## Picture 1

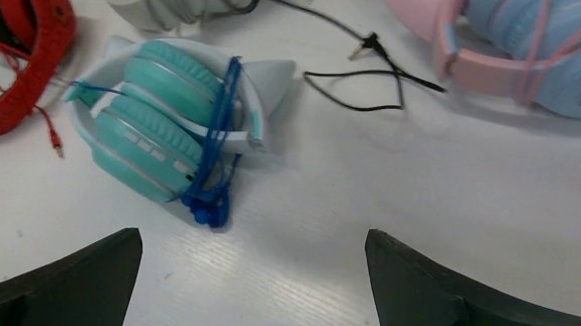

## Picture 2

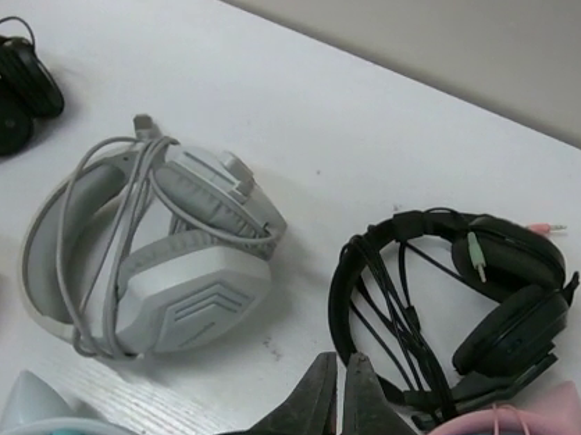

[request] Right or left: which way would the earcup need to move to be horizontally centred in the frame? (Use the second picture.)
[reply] Right.
